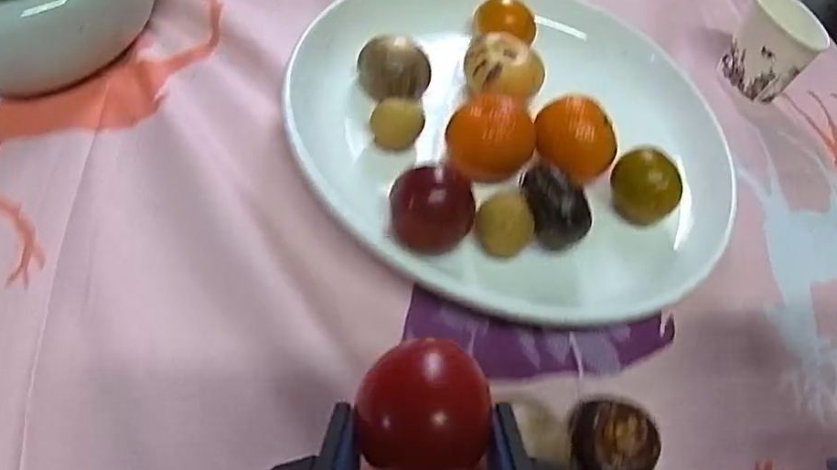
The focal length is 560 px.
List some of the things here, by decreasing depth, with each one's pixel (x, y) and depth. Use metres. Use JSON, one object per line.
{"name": "green cherry tomato", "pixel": [647, 186], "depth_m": 0.268}
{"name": "small orange tomato", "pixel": [574, 133], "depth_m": 0.266}
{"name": "small orange tomato", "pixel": [490, 136], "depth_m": 0.262}

